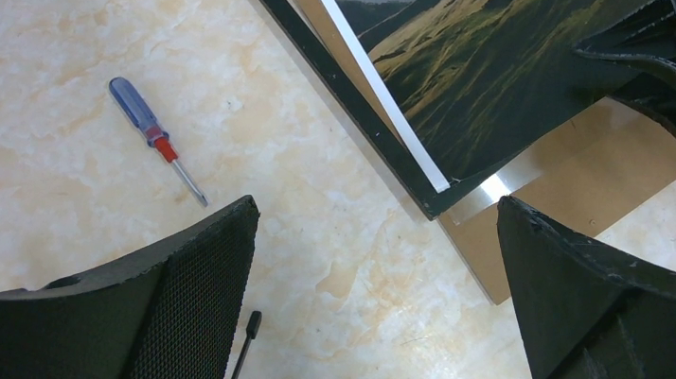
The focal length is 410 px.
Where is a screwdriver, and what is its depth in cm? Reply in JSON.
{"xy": [127, 96], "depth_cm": 39.6}
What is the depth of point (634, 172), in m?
0.403
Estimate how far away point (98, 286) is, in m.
0.068
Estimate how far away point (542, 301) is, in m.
0.109
